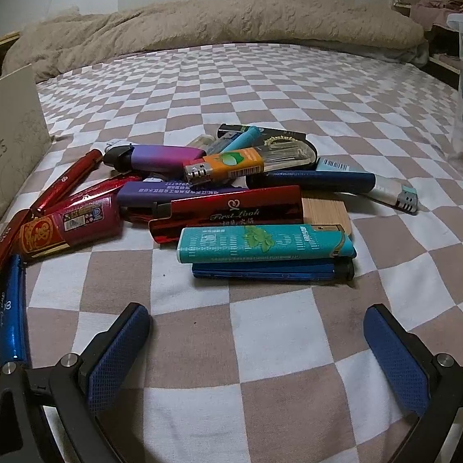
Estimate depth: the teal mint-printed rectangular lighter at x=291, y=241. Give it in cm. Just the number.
11.5
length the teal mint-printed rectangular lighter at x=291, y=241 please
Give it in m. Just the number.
0.081
